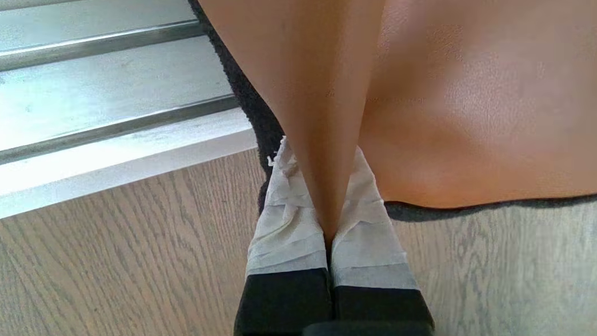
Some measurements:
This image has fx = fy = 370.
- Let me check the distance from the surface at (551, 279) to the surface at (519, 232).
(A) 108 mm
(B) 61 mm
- (A) 108 mm
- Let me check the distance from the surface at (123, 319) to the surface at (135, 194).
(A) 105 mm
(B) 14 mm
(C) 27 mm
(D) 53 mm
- (A) 105 mm
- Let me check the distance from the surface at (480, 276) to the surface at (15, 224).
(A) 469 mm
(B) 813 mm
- (A) 469 mm
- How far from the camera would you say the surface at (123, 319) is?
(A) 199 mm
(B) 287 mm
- (B) 287 mm
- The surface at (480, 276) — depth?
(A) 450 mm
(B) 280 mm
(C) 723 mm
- (A) 450 mm
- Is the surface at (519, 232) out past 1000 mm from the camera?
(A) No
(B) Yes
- (A) No
